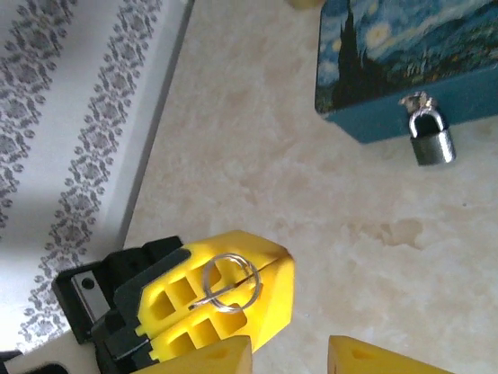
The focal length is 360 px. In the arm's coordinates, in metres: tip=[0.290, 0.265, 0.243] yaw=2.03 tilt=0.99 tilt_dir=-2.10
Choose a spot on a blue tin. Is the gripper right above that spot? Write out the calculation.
Blue tin: at (476, 54)
Going straight down, the gripper lands at: (488, 341)
Offset right in the picture ≈ 0.042 m (measured in the arm's xy plane; from this camera angle, the point appears left of the landing spot)
Offset up in the picture ≈ 0.184 m
Picture right, in the arm's axes = (cos(yaw), sin(yaw)) = (cos(2.03), sin(2.03)) = (-0.443, 0.896)
Picture up, in the arm's axes = (-sin(yaw), cos(yaw)) = (-0.896, -0.443)
Move = offset right × picture right + offset up × picture up = 0.042 × (-0.443, 0.896) + 0.184 × (-0.896, -0.443) = (-0.183, -0.044) m
New position = tip + move = (0.290, 0.265) + (-0.183, -0.044) = (0.107, 0.221) m
Distance to move = √((-0.183)² + (-0.044)²) = 0.188 m
Lined up (within 0.02 m)? 0.188 ≥ 0.02, so no
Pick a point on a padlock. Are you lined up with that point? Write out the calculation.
Padlock: at (434, 148)
Going straight down, the gripper lands at: (488, 341)
Offset right in the picture ≈ -0.010 m
Offset up in the picture ≈ 0.156 m
Picture right, in the arm's axes = (cos(yaw), sin(yaw)) = (cos(2.03), sin(2.03)) = (-0.443, 0.896)
Picture up, in the arm's axes = (-sin(yaw), cos(yaw)) = (-0.896, -0.443)
Move = offset right × picture right + offset up × picture up = -0.010 × (-0.443, 0.896) + 0.156 × (-0.896, -0.443) = (-0.135, -0.078) m
New position = tip + move = (0.290, 0.265) + (-0.135, -0.078) = (0.155, 0.187) m
Distance to move = √((-0.135)² + (-0.078)²) = 0.156 m
Lined up (within 0.02 m)? 0.156 ≥ 0.02, so no
